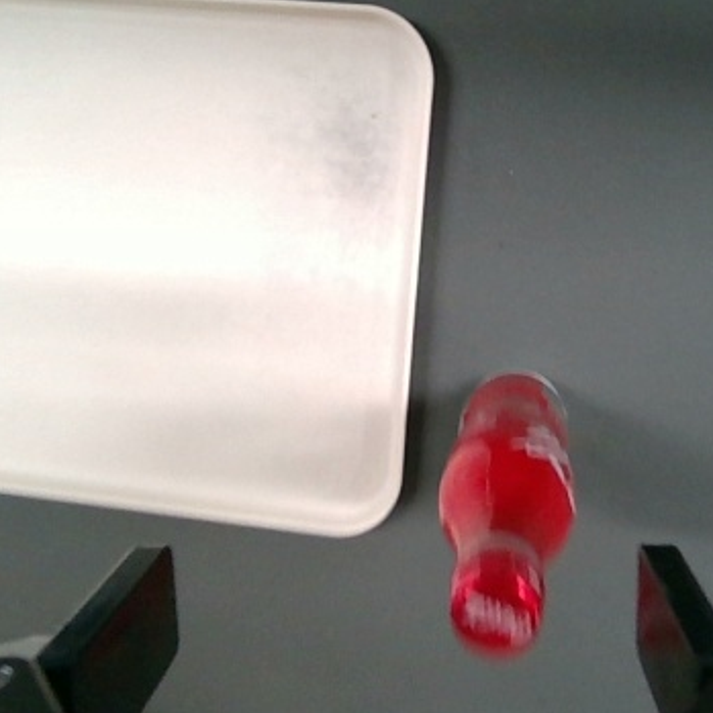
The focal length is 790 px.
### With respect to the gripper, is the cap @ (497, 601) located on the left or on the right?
Should be right.

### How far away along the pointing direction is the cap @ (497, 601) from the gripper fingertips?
Roughly 6.5 cm.

